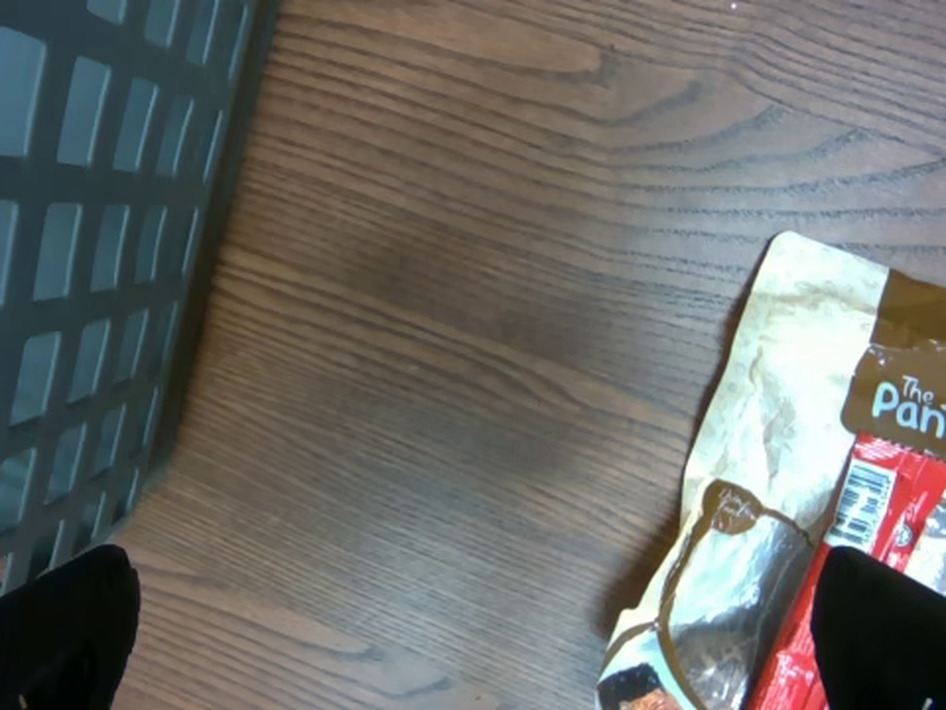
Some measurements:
Q1. Required end-effector translation to the grey basket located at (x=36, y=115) (mm)?
A1. About 93 millimeters to the left, 59 millimeters up and 77 millimeters forward.

